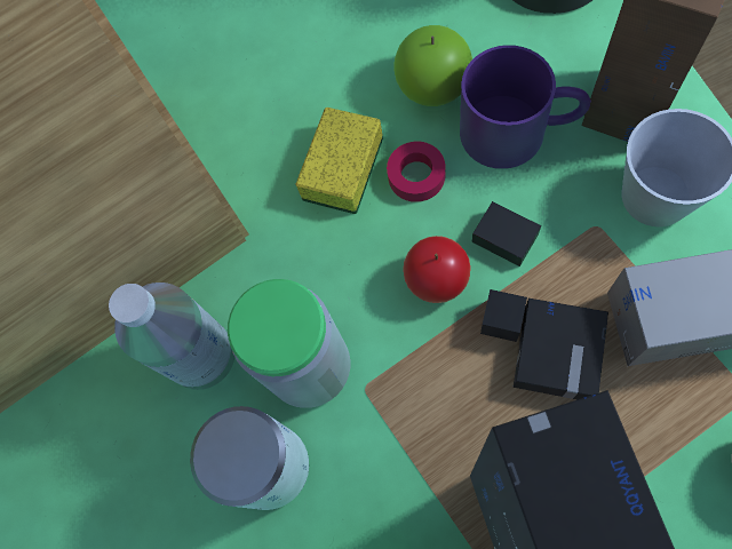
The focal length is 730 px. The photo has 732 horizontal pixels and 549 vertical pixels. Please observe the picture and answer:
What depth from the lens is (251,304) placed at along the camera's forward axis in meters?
0.551

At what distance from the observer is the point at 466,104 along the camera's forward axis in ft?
2.182

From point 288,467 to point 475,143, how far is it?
34.9cm

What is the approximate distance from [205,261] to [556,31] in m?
0.438

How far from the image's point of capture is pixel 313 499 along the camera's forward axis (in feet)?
2.106

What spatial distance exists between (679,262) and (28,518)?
0.613 metres

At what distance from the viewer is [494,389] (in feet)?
2.155

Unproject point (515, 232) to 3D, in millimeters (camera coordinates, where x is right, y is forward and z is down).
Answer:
(139, 681, -39)

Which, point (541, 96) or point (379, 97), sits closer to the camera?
point (541, 96)

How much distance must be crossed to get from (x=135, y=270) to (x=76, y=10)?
286 mm

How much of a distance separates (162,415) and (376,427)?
19.9cm

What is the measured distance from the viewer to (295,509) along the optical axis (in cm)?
64.1

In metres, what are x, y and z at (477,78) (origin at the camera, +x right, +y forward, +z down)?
(0.108, 0.707, -0.189)

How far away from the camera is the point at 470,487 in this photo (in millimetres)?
631

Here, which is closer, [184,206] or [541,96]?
[184,206]

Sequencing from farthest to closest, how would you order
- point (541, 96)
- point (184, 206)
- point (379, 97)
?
point (379, 97), point (541, 96), point (184, 206)

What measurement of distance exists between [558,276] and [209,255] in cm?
33.3

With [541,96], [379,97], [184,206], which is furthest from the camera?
[379,97]

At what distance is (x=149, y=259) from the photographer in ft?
2.122

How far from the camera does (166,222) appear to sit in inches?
24.35

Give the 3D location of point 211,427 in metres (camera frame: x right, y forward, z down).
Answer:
(-0.118, 0.561, 0.117)

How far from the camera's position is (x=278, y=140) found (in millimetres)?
765
